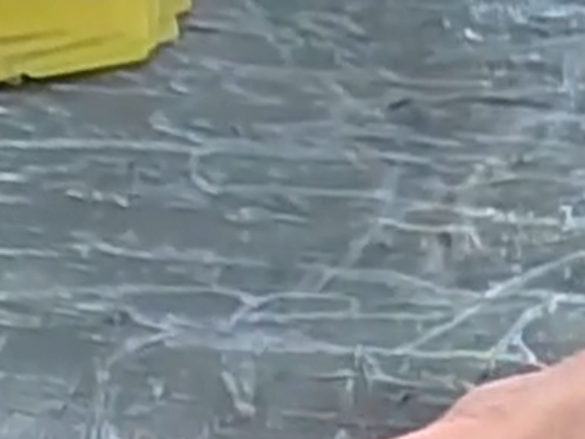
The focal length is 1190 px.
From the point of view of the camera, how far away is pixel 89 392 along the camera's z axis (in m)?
0.39

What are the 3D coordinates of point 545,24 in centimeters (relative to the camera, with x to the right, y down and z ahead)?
(10.6, -8.2, 52.4)

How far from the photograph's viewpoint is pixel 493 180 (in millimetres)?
454

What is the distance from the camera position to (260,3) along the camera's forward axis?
1.796ft

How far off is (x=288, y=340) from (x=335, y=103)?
0.421 ft

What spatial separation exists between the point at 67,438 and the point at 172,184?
12.3cm

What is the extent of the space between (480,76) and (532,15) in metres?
0.05

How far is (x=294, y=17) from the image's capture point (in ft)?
1.76

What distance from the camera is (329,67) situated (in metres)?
0.51

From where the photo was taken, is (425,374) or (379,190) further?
(379,190)

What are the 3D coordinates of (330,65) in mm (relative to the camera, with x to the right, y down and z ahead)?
(16, -65, 512)

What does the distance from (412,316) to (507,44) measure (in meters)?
0.16

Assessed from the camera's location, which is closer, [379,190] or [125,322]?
[125,322]

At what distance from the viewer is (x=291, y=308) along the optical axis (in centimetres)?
41.3

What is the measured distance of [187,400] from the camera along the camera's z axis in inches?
15.04

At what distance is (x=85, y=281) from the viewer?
0.42m

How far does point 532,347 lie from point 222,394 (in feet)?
0.33

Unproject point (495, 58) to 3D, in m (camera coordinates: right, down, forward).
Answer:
(0.084, -0.067, 0.512)

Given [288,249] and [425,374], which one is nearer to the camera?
[425,374]

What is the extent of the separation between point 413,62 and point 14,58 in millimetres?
170

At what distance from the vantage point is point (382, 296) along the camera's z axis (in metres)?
0.42
